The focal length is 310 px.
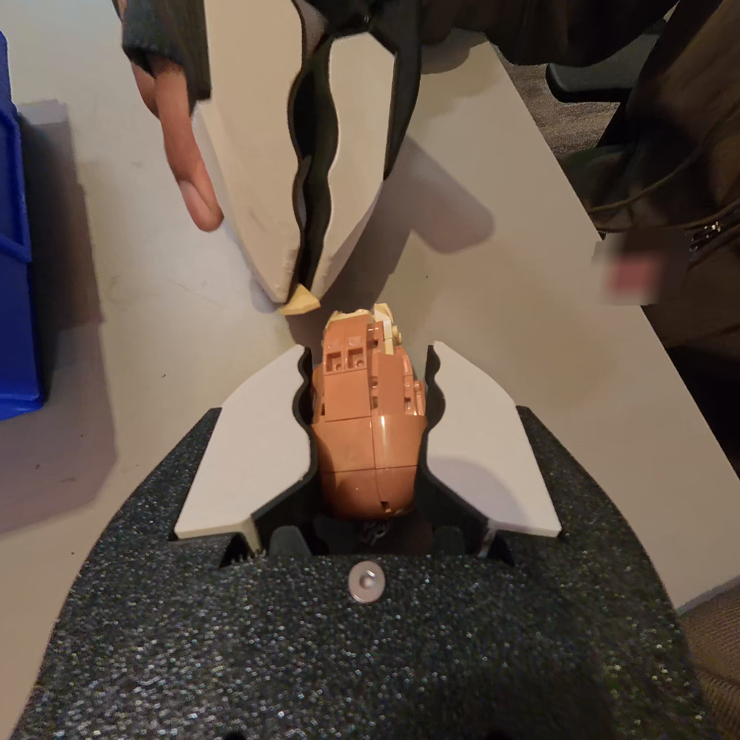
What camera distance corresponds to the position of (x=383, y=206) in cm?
18.4

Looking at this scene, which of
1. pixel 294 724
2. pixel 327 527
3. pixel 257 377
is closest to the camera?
pixel 294 724

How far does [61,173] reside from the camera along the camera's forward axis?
17.4cm

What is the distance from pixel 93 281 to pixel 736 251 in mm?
392

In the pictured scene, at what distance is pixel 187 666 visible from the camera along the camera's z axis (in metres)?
0.041

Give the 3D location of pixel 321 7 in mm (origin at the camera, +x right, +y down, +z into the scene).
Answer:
(-16, -122, 104)

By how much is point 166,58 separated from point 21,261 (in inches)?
4.06

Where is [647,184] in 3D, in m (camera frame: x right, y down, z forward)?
(0.235, -0.158, 0.264)

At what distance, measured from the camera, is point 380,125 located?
0.113 m

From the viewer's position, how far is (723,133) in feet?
0.656

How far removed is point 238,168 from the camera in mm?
87

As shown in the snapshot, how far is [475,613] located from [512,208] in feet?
0.689

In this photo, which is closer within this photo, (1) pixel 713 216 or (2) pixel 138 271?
(2) pixel 138 271

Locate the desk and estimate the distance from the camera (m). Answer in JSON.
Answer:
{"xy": [500, 320], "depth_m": 0.169}

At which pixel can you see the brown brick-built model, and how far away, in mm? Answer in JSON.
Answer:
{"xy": [366, 432], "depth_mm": 98}

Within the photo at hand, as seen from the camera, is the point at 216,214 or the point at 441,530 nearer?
the point at 441,530

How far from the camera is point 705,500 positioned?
0.149 metres

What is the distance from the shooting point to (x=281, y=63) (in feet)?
0.291

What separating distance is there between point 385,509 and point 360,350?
0.174 ft
